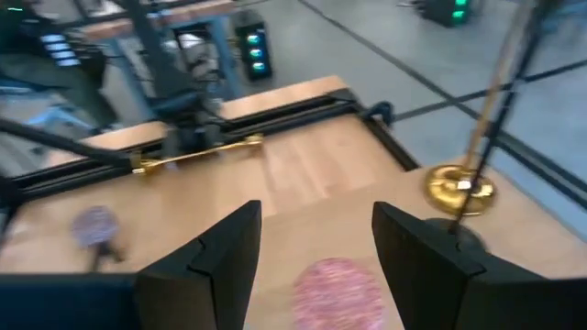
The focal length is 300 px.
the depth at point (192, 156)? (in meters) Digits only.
0.62
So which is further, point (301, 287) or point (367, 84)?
point (367, 84)
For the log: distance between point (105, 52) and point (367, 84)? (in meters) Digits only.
1.82
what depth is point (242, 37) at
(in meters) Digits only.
2.45
